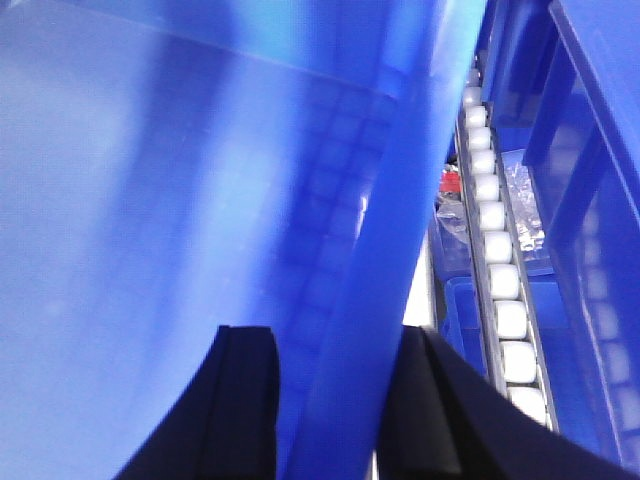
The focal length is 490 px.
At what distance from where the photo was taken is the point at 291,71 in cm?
32.6

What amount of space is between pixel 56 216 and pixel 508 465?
0.294 meters

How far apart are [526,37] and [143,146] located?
1.055ft

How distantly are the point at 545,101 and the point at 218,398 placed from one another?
0.408 m

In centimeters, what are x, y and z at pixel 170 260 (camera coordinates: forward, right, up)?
(28.1, -8.4, -2.1)

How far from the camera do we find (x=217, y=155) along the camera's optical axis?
0.306m

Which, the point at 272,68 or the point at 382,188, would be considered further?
the point at 272,68

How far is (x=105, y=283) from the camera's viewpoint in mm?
277

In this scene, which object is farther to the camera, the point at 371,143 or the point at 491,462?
the point at 371,143

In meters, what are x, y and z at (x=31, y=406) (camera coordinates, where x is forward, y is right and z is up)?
(0.256, -0.147, -0.093)

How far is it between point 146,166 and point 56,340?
0.362 feet

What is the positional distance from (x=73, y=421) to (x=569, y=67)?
1.280 ft

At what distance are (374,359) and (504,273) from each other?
0.367m

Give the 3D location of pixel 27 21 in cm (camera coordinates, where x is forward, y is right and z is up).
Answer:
(35.3, -20.6, 14.4)

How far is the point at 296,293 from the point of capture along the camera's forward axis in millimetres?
273

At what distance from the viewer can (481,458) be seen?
2.73 inches

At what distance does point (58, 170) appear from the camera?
12.08 inches

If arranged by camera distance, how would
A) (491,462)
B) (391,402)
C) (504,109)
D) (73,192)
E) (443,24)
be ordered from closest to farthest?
(491,462)
(391,402)
(443,24)
(73,192)
(504,109)

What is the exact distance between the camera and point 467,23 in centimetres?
17.3

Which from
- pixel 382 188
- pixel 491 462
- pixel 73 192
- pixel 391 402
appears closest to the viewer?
pixel 491 462

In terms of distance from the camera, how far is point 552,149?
414 millimetres

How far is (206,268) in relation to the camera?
27.9 cm

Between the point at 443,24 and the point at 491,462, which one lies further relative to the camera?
the point at 443,24
